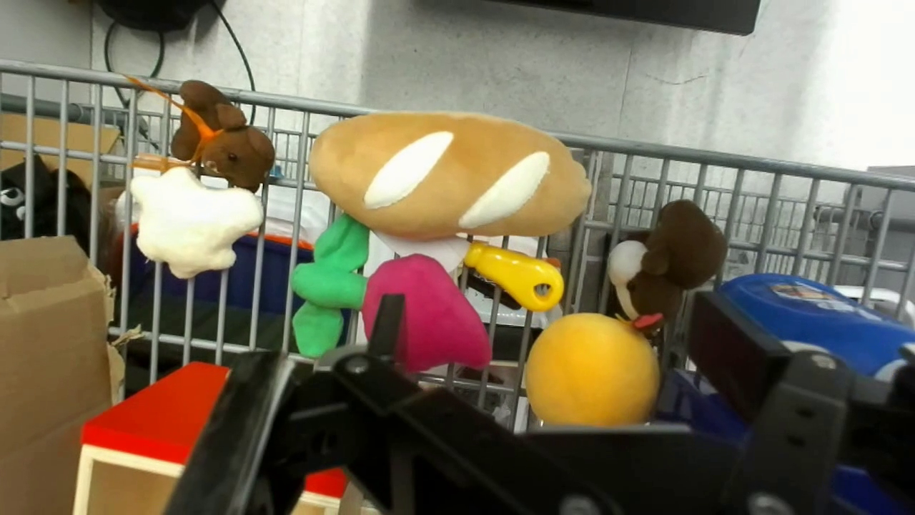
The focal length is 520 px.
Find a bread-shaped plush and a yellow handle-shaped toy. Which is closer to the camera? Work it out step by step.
Bread-shaped plush: at (450, 175), depth: about 23.8 cm
Yellow handle-shaped toy: at (517, 275), depth: about 28.5 cm
Depths: 23.8 < 28.5
Answer: bread-shaped plush
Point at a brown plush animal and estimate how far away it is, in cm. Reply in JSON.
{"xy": [683, 246], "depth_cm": 25.3}
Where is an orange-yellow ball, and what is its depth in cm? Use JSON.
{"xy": [592, 371], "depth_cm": 25.1}
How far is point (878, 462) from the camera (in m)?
0.114
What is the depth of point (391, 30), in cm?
97.2
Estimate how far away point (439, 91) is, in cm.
99.0
